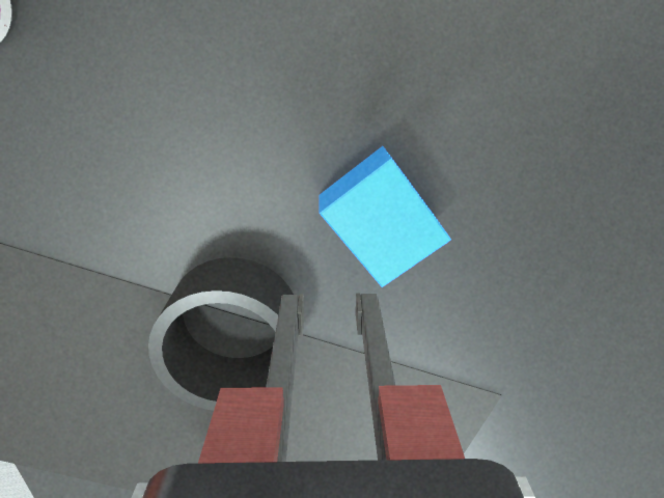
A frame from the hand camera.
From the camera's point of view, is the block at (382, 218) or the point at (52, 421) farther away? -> the point at (52, 421)
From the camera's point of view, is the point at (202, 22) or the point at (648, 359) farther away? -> the point at (648, 359)
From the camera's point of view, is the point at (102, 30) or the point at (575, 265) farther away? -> the point at (575, 265)
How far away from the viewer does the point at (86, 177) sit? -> 29 centimetres
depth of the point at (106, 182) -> 30 centimetres
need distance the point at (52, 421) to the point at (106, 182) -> 21 centimetres
